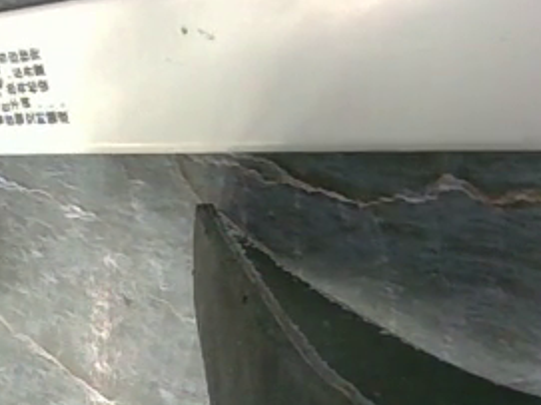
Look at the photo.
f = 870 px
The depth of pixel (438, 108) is 12.5 centimeters.
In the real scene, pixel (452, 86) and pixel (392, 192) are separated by 2.0 centimeters, point to point.
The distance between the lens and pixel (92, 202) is 16.8 centimeters.
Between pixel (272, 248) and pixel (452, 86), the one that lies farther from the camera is pixel (272, 248).
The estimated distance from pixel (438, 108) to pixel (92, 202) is 7.3 centimeters.
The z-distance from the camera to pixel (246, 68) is 13.8 centimeters.
